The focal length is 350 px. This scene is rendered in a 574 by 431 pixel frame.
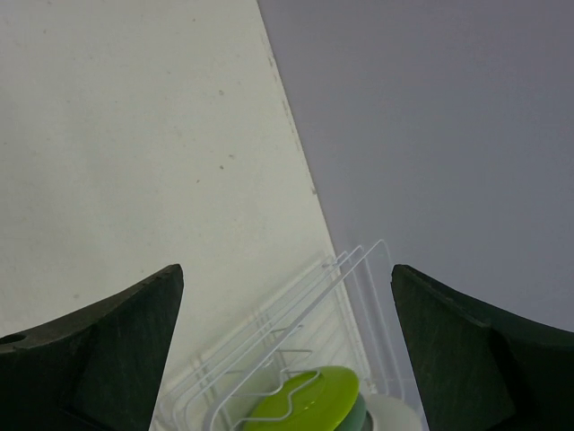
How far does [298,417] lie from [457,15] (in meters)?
0.517

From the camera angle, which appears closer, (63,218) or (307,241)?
(63,218)

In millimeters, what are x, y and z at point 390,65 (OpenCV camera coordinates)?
(145, -222, 510)

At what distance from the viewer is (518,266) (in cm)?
50.3

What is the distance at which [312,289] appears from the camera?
0.581m

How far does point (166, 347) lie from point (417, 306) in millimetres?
92

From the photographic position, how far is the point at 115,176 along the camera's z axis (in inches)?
13.54

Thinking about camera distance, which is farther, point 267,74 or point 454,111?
point 267,74

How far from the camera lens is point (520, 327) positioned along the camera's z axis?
0.079 meters

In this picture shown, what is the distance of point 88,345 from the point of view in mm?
79

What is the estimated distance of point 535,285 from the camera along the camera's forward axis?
1.633 feet

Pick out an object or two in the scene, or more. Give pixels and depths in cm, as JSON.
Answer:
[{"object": "rack", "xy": [345, 292], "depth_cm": 66.6}, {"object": "green plate", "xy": [314, 404], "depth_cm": 36.2}]

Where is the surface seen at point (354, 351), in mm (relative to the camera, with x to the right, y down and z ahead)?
(119, 250, 659)

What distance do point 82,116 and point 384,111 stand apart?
0.403 metres

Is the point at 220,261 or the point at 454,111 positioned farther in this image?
the point at 454,111

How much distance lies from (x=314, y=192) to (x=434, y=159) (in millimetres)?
209

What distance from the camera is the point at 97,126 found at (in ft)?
1.105

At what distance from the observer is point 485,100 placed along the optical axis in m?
0.463
